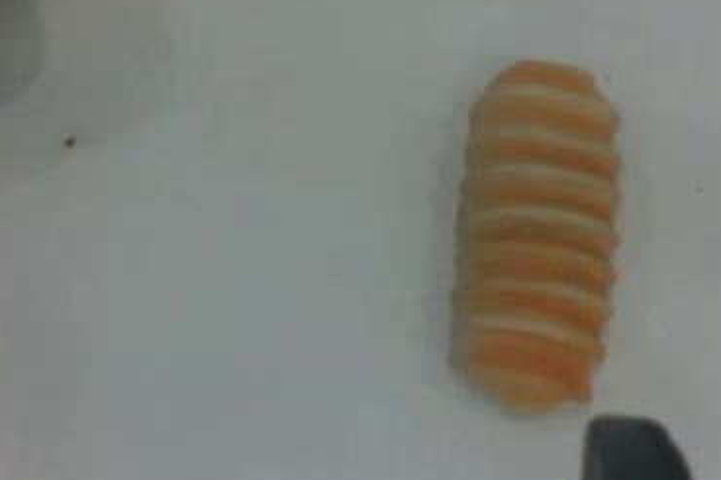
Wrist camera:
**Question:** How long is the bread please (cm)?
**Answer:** 15.0 centimetres.

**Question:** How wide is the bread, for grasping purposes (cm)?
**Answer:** 6.5 centimetres.

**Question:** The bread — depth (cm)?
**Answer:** 46.7 centimetres.

